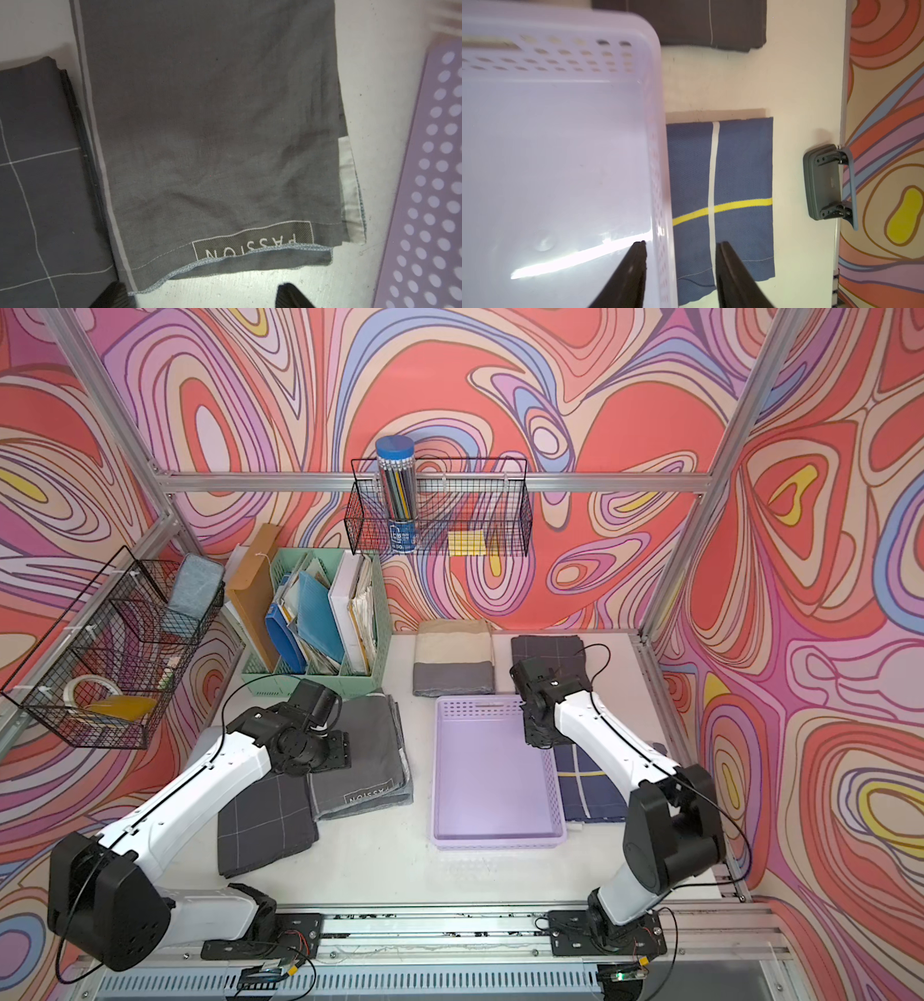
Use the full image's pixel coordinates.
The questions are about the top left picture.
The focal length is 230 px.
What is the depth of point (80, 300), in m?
0.20
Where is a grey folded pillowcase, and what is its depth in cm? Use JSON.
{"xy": [209, 107], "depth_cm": 18.9}
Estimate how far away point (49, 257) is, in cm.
19.6
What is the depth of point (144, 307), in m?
0.22
